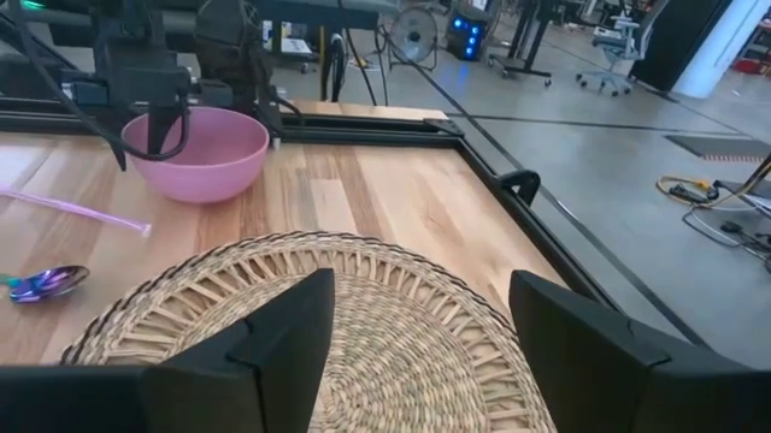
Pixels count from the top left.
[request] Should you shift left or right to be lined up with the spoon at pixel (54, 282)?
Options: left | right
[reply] left
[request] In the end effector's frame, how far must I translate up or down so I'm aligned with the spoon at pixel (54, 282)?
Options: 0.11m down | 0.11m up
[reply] 0.11m down
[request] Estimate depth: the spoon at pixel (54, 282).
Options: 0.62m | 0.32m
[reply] 0.32m
